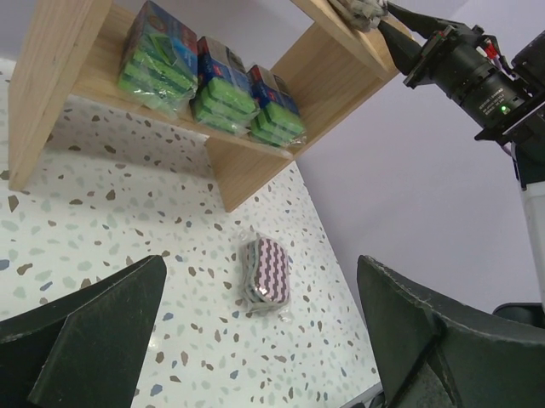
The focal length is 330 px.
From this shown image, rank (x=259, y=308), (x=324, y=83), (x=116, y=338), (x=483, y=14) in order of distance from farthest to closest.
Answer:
1. (x=483, y=14)
2. (x=259, y=308)
3. (x=324, y=83)
4. (x=116, y=338)

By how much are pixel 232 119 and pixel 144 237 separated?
25.6 cm

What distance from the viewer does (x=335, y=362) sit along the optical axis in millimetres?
724

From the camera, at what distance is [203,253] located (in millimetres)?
630

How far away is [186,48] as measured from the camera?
1.360ft

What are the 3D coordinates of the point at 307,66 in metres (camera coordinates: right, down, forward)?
(0.055, -0.258, 0.608)

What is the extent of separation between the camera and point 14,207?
17.38 inches

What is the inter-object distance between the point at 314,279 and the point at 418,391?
29.91 inches

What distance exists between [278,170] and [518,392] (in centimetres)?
60.4

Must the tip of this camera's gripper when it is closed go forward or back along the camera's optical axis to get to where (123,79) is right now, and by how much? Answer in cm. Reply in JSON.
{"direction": "forward", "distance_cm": 23.0}

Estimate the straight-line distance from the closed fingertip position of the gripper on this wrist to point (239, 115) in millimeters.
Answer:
349

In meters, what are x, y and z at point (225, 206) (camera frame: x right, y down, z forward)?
(-0.117, 0.000, 0.741)

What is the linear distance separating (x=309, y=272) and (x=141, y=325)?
2.404ft

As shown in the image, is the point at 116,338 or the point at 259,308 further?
the point at 259,308

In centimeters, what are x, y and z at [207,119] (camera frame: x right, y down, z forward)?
(-9.5, -11.8, 44.8)

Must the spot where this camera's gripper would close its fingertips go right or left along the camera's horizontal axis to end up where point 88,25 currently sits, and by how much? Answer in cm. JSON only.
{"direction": "left", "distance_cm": 16.3}

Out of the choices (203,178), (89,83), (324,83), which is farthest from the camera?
(203,178)

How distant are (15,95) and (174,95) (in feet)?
0.92

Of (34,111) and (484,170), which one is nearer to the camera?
(34,111)

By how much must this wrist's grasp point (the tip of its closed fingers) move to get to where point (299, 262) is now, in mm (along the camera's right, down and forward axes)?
(61, 113, 678)

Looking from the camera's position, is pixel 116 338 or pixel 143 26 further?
pixel 143 26

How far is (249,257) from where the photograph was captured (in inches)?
26.49

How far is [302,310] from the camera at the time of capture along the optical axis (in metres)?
0.74

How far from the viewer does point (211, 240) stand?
65.9 centimetres

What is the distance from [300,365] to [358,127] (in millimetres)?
673

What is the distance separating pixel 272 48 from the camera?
0.76 metres

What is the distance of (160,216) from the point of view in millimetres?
604
